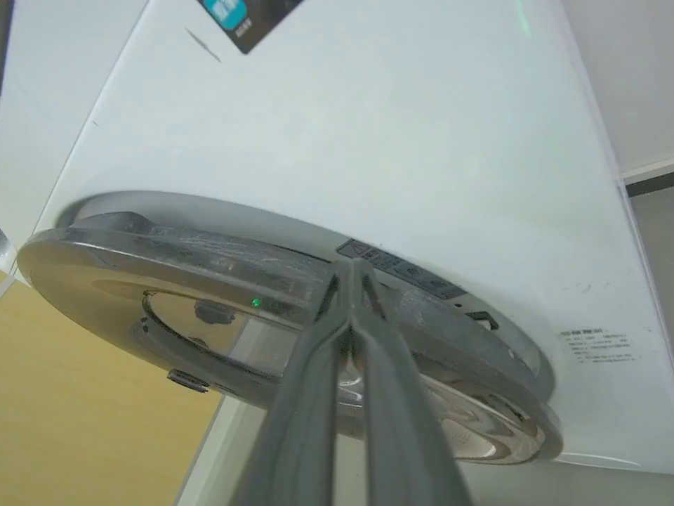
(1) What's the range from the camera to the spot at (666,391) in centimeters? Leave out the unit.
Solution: 21.4
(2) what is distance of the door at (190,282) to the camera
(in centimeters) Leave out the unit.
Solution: 14.1
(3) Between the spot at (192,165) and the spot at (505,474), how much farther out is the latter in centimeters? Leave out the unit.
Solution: 39.0
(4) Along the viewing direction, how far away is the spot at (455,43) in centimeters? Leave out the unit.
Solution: 8.8
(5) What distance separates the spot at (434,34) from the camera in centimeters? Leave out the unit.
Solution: 8.8
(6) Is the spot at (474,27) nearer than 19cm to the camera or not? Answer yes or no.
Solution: Yes
